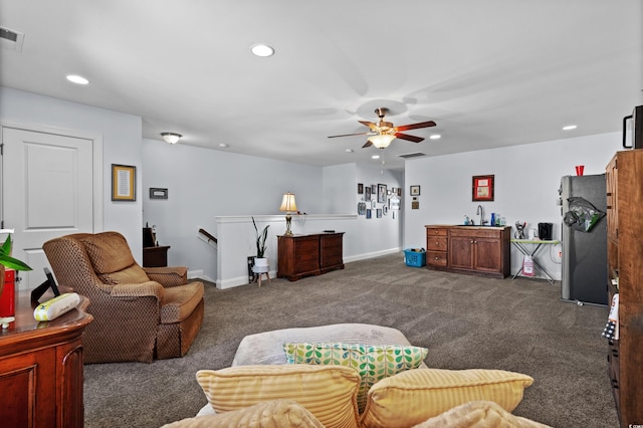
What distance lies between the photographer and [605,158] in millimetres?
4988

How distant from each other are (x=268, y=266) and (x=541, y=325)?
371 cm

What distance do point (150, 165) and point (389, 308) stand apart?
4.55 m

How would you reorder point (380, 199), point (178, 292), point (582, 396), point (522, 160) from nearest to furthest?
point (582, 396), point (178, 292), point (522, 160), point (380, 199)

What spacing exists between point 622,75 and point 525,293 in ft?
9.70

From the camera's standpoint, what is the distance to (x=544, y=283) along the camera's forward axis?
16.8 feet

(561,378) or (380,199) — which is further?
(380,199)

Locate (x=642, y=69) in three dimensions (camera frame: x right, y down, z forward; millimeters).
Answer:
(2764, -1242, 2676)

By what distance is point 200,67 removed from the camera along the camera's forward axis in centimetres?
268

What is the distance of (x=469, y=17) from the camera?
1.99 meters

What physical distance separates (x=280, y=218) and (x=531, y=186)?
183 inches

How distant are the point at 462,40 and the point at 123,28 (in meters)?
2.37

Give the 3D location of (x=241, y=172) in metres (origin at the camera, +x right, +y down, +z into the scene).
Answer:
(-1.70, -0.89, 6.63)

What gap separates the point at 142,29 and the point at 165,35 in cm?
14

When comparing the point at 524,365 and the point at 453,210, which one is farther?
the point at 453,210

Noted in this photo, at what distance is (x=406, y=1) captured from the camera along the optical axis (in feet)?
6.03

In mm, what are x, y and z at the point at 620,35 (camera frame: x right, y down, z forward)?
(2106, -1257, 2189)

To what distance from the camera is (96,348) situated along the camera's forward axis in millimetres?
2432

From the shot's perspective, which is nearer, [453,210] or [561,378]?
[561,378]

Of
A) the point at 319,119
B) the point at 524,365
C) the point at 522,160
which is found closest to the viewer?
the point at 524,365

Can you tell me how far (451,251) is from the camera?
19.7 ft

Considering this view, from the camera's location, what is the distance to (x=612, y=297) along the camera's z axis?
208 cm

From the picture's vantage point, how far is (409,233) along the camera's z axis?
737 centimetres
